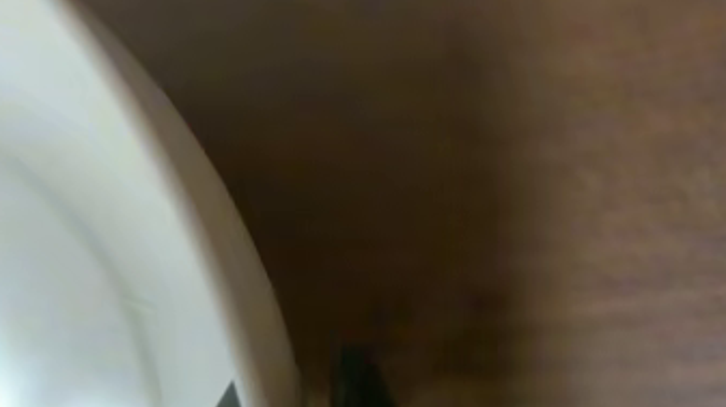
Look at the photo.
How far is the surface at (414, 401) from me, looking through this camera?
0.122 meters
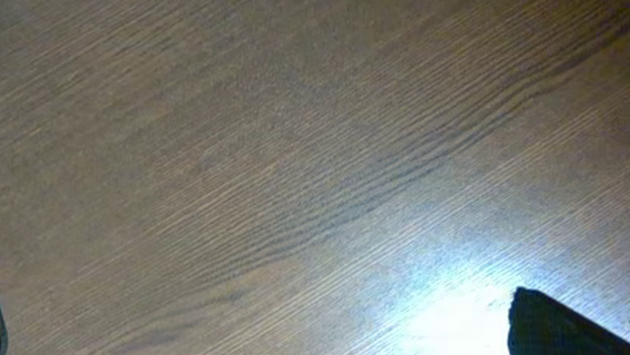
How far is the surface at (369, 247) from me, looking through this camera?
0.358 meters
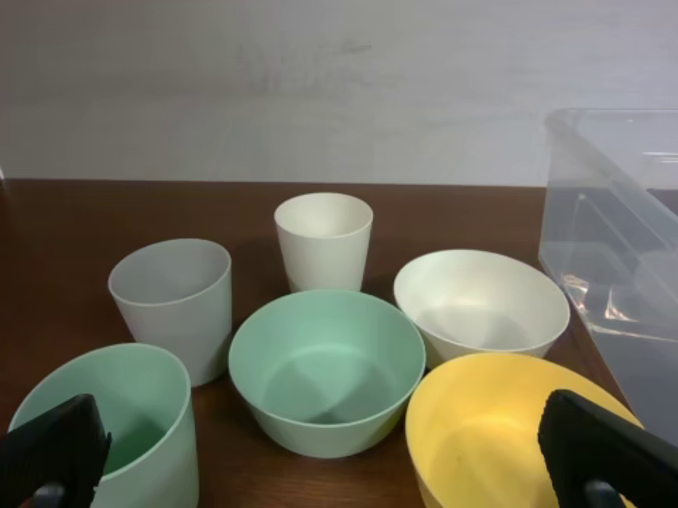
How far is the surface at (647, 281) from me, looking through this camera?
0.258 meters
